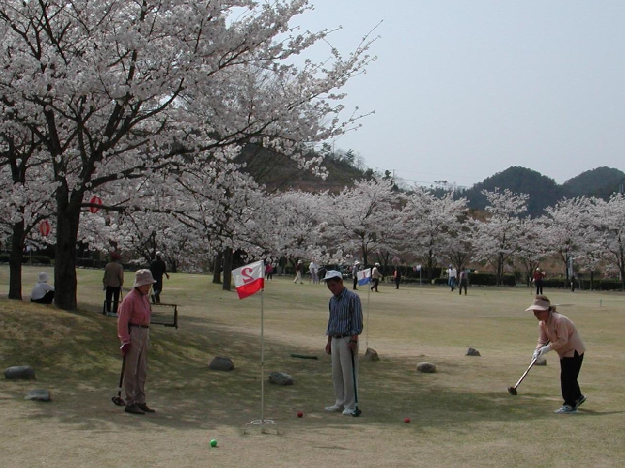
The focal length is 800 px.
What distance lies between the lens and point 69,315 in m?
16.3

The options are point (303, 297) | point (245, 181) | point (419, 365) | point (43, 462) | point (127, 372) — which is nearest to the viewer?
point (43, 462)

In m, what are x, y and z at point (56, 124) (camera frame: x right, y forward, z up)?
(-5.91, 18.81, 2.55)

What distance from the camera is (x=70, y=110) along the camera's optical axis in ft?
54.3

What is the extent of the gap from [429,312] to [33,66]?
888 inches

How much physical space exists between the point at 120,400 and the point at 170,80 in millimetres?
7013

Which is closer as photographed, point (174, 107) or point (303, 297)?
point (174, 107)

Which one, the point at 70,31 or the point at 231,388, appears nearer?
the point at 231,388

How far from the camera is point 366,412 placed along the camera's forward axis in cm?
1130

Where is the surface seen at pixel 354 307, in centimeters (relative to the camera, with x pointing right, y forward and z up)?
(56, 1048, -95)

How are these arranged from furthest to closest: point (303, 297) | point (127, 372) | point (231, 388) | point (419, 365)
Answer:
1. point (303, 297)
2. point (419, 365)
3. point (231, 388)
4. point (127, 372)

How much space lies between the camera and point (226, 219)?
18.8 metres

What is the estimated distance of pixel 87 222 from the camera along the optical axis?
107 ft

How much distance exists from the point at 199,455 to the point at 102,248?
31198 mm

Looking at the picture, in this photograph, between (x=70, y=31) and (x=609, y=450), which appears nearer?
(x=609, y=450)

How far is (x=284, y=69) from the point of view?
1755 cm

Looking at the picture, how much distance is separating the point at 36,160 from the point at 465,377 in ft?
45.1

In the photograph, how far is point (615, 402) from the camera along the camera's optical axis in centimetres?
1179

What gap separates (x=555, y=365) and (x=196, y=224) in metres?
9.05

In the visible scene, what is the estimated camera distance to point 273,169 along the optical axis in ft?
141

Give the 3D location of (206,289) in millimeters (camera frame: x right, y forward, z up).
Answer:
(-5438, 41724, -2838)

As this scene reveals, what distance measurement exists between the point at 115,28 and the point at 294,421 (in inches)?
355

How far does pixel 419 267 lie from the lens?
71.1m
